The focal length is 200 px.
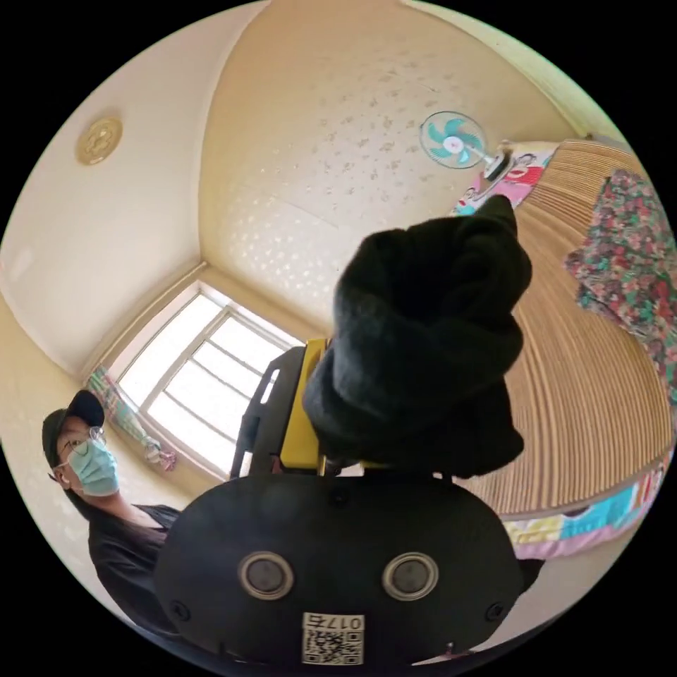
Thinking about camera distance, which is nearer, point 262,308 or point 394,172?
point 394,172

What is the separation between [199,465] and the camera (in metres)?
1.551

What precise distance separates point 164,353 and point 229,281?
1442 millimetres

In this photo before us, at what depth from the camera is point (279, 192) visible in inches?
59.12

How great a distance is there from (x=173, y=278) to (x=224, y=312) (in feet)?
3.267

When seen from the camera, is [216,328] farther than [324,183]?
Yes

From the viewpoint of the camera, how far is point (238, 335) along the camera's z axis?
2.651 metres

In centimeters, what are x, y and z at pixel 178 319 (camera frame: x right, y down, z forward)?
(-243.4, -38.0, 237.8)

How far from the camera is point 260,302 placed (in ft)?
8.930

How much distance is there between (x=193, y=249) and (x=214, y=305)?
936 millimetres

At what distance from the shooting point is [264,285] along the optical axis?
2.540 meters

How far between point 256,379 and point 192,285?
1.762m

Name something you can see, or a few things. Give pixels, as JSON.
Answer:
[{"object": "black long sleeve garment", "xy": [423, 338]}]

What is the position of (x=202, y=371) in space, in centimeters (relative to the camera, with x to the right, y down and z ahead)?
(-179.6, 36.0, 220.1)

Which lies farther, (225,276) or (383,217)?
(225,276)

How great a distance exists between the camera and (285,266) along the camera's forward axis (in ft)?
7.153

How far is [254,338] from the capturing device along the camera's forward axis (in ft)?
8.889

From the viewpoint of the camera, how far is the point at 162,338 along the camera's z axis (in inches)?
85.03
